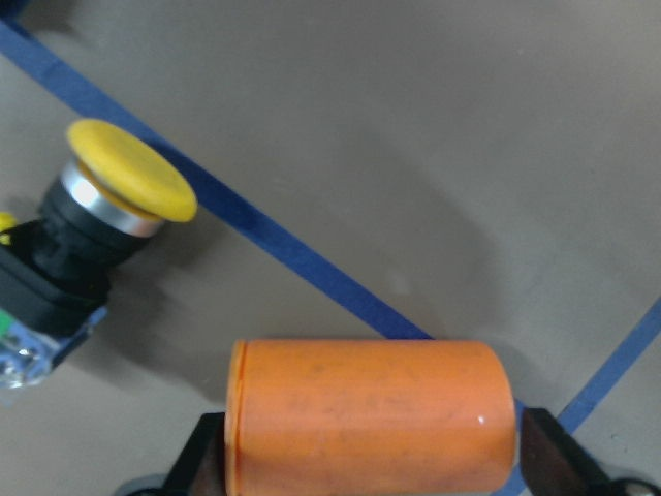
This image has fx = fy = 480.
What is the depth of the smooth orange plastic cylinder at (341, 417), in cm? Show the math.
True size ≈ 8.1 cm
Endpoints: (226, 417), (514, 417)
Size in the image = 514 - 226 = 288 px
Distance from the camera = focal length · true size / size in the image = 480 · 8.1 / 288 = 13.5 cm
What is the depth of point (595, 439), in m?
0.190
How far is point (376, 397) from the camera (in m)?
0.135
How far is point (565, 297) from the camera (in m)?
0.178
